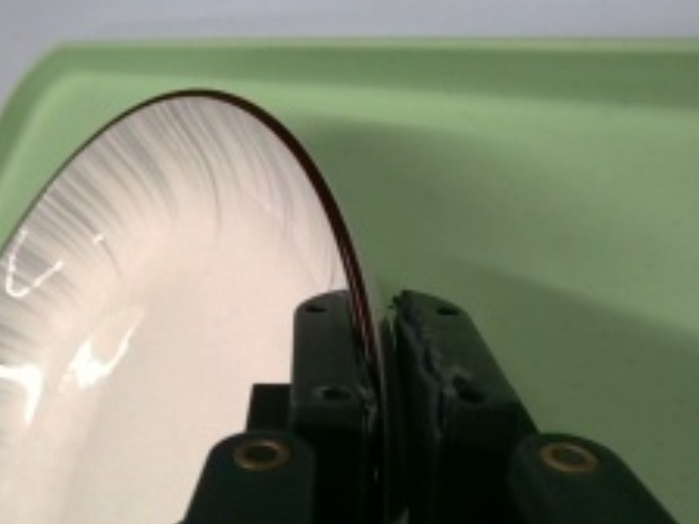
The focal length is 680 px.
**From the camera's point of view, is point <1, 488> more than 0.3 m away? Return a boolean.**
false

